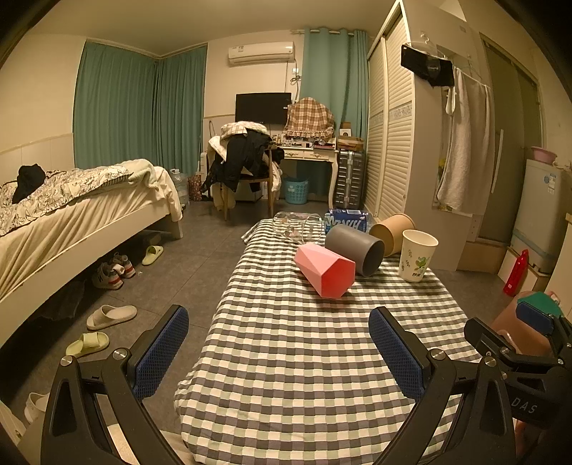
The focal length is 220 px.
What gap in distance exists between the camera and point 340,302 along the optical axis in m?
0.31

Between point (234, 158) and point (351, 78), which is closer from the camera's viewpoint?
point (234, 158)

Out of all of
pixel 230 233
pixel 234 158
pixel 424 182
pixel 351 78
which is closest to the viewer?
pixel 424 182

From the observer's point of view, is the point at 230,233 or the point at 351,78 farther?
the point at 351,78

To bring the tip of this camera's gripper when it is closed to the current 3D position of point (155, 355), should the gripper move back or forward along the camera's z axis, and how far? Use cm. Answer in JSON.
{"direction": "back", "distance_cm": 6.0}

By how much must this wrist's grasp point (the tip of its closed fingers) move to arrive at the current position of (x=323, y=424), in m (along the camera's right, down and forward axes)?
(0.041, 0.126, 0.015)

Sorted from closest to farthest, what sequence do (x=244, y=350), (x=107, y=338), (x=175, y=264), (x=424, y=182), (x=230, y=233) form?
(x=244, y=350) → (x=107, y=338) → (x=424, y=182) → (x=175, y=264) → (x=230, y=233)

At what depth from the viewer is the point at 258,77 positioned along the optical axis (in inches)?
90.06

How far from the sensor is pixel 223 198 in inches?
81.03

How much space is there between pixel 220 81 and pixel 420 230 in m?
3.05

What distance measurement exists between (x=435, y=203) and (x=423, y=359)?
148.2 cm

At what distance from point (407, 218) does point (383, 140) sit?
1690mm

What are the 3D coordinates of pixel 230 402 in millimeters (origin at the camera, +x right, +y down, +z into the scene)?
(-45, 148, 166)

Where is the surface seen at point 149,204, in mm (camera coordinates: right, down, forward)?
(-835, -265, 1242)

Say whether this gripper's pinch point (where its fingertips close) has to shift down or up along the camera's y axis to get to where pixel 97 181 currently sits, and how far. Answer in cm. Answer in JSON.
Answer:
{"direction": "up", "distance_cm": 36.0}

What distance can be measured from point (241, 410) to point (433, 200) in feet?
4.88

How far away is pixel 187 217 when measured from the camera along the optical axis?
84.60 inches

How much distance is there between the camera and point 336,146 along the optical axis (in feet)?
7.46

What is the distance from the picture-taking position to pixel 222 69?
2.31 meters

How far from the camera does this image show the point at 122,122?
214.3 cm

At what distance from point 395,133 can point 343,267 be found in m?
1.73

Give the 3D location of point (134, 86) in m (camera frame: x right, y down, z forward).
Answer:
(-2.102, -2.327, 2.062)

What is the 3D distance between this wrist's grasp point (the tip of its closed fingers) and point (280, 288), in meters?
0.21

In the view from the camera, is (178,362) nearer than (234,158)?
Yes

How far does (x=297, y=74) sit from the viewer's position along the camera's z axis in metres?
2.19

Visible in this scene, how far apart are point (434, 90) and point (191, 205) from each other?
270.4 cm

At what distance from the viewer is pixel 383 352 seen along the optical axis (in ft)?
0.29
